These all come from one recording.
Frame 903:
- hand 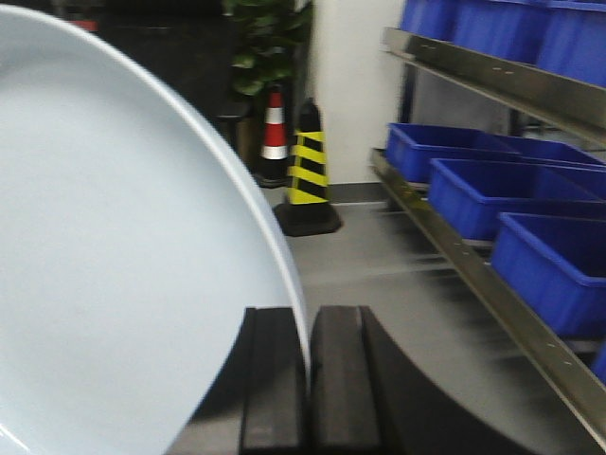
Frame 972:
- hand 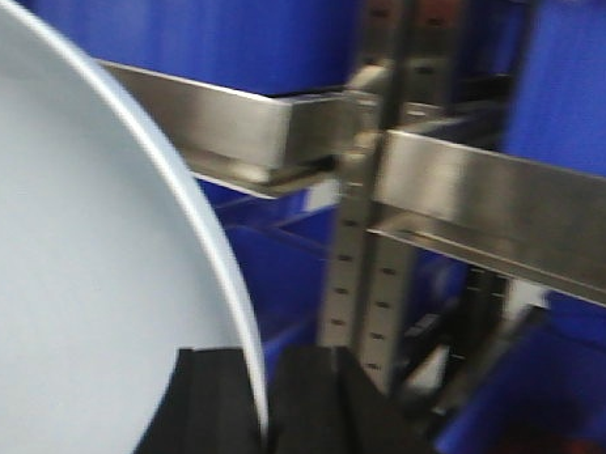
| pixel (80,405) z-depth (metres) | 0.15 |
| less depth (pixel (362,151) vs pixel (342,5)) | pixel (362,151) |
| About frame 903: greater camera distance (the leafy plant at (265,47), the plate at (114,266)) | leafy plant |
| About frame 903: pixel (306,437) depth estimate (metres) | 0.08 |
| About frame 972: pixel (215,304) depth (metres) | 0.13 |
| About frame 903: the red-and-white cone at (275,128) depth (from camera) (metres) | 2.56 |
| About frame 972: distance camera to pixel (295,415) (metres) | 0.10 |
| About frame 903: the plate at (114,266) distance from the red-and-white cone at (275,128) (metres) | 2.45 |
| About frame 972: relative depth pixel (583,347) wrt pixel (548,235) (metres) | 0.61 |
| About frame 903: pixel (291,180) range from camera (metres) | 2.19 |
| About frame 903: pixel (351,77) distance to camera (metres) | 2.22 |
